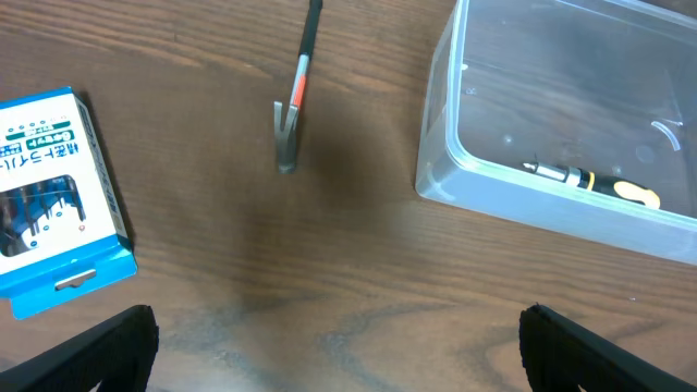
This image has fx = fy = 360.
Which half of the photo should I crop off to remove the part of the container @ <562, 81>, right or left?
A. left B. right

B

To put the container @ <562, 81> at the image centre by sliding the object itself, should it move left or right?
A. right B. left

B

